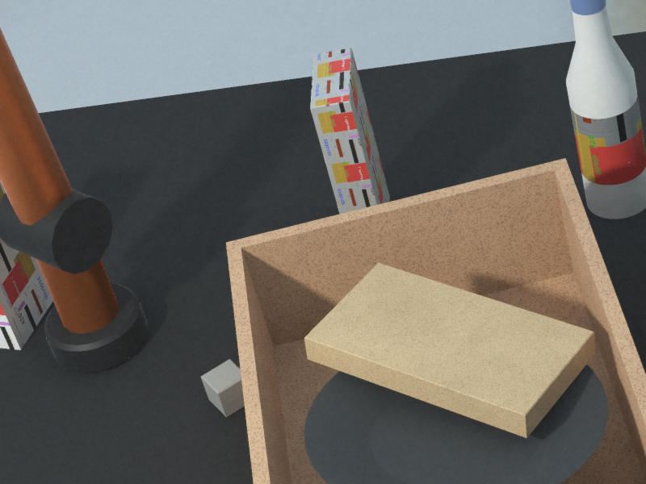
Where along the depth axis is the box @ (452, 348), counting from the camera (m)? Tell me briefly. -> It's about 1.45 m away.
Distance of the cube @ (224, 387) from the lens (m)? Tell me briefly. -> Its depth is about 1.60 m.
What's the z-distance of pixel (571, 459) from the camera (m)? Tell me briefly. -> That's 1.36 m.
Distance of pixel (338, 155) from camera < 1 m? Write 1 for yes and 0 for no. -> 0
